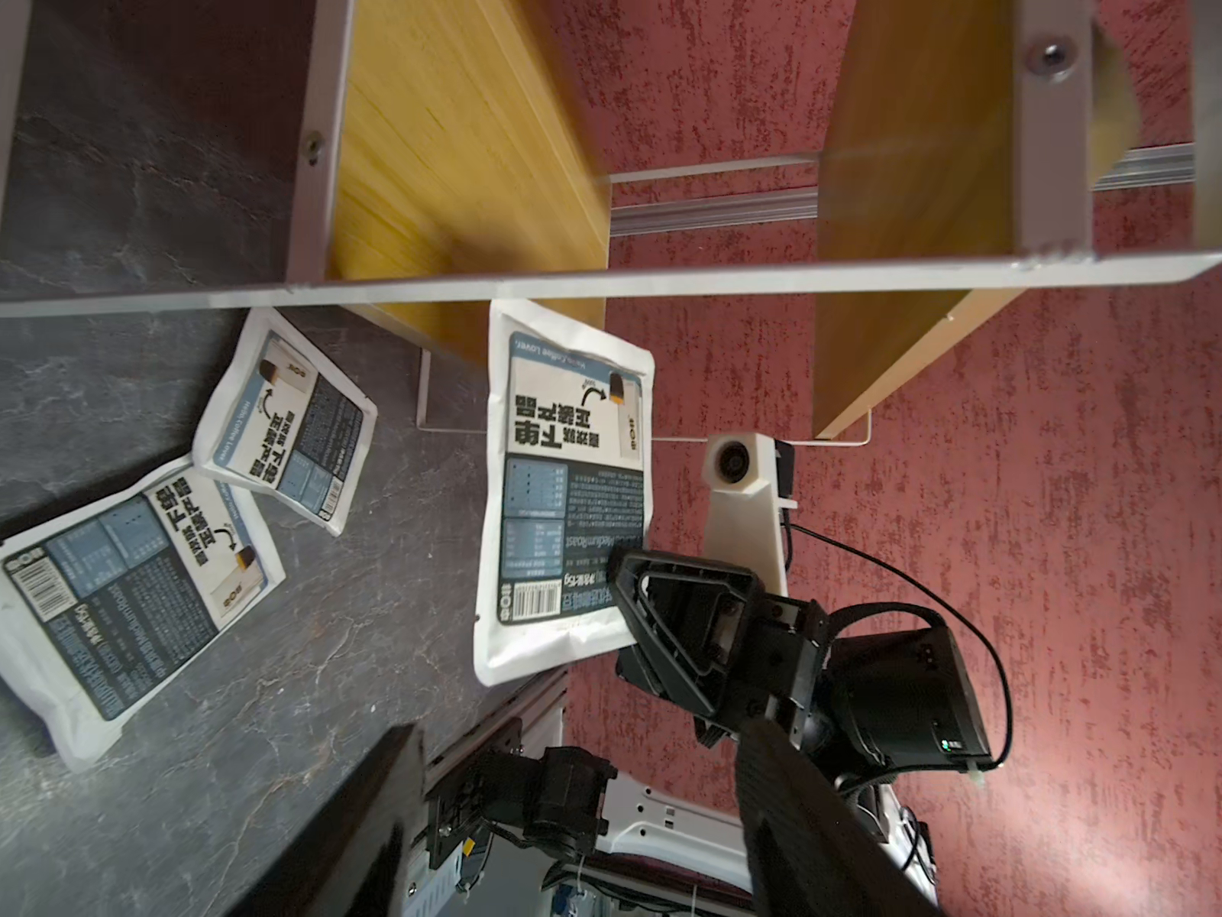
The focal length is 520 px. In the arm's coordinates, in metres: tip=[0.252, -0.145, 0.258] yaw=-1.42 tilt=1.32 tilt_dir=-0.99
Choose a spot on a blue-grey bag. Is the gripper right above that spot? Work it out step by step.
Blue-grey bag: pixel (567, 477)
Spot straight below the gripper: left of the image
Offset right in the image ~ 0.106 m
Offset up in the image ~ 0.037 m
Image right, in the arm's axes = (cos(yaw), sin(yaw)) = (cos(-1.42), sin(-1.42)) = (0.150, -0.989)
Image up, in the arm's axes = (-sin(yaw), cos(yaw)) = (0.989, 0.150)
Move = offset right * image right + offset up * image up = 0.106 * (0.150, -0.989) + 0.037 * (0.989, 0.150) = (0.052, -0.099) m
Target = tip + move = (0.252, -0.145) + (0.052, -0.099) = (0.304, -0.244) m
Distance to move = sqrt(0.052**2 + (-0.099)**2) = 0.112 m
Lined up (within 0.02 m)? 0.112 >= 0.02, so no
